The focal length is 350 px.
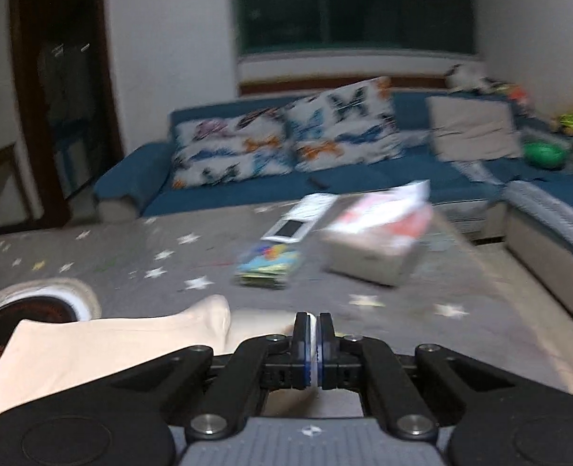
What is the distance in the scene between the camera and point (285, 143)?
1.912 meters

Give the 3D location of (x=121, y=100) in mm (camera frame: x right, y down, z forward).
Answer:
(-1069, -847, 1965)

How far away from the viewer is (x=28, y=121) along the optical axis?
76.44 inches

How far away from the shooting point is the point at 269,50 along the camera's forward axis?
249.0 cm

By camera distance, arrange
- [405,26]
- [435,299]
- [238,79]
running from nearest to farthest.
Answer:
[435,299], [238,79], [405,26]

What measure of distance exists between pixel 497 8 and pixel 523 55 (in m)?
0.533

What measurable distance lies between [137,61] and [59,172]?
1.217 meters

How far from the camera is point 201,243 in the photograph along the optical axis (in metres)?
0.493

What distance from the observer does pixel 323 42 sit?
2.512 meters

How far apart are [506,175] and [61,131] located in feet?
11.809

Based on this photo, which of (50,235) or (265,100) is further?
(265,100)

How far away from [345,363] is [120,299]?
0.372 m

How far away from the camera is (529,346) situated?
25.0cm

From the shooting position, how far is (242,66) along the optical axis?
7.535ft

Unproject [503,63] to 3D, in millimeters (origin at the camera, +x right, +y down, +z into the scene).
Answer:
(1716, -1380, 2171)

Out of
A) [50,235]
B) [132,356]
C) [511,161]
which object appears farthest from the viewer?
[511,161]

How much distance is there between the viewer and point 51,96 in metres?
3.026

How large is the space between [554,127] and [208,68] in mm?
2165

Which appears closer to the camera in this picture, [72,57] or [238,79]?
[238,79]

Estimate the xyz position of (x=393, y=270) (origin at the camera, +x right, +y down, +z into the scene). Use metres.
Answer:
(0.111, 0.039, 0.353)

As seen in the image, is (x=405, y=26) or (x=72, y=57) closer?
(x=405, y=26)

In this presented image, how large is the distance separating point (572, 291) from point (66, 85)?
15.936 feet

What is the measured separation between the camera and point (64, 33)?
3002 mm
